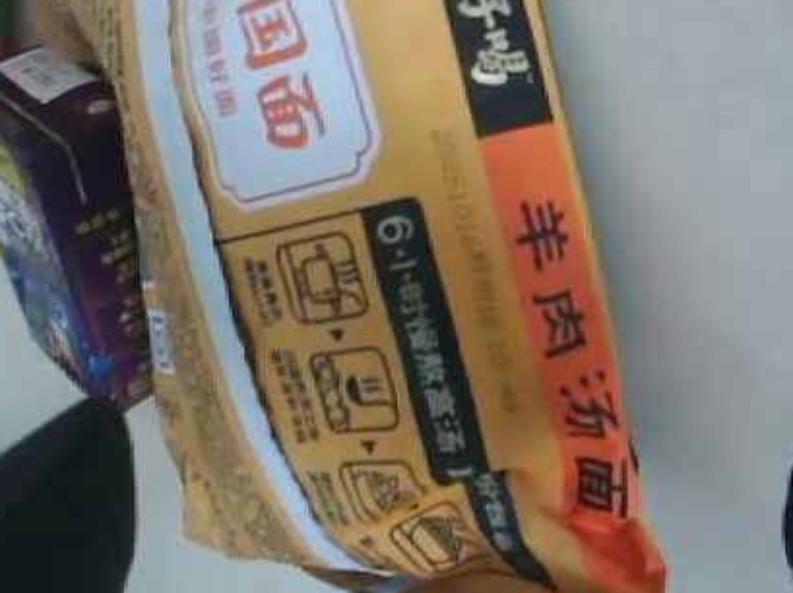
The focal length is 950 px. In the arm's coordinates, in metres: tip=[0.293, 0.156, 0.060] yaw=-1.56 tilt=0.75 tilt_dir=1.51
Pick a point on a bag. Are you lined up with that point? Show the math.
Bag: pixel (309, 16)
Going straight down, the gripper lands at: (722, 313)
Gap right in the image ≈ -0.062 m
Gap up in the image ≈ 0.049 m
Image right, in the arm's axes = (cos(yaw), sin(yaw)) = (cos(-1.56), sin(-1.56)) = (0.011, -1.000)
Image up, in the arm's axes = (-sin(yaw), cos(yaw)) = (1.000, 0.011)
Move = gap right × image right + gap up × image up = -0.062 × (0.011, -1.000) + 0.049 × (1.000, 0.011) = (0.048, 0.063) m
New position = tip + move = (0.293, 0.156) + (0.048, 0.063) = (0.341, 0.219) m
Distance to move = √(0.048² + 0.063²) = 0.079 m
Lined up (within 0.02 m)? 0.079 ≥ 0.02, so no
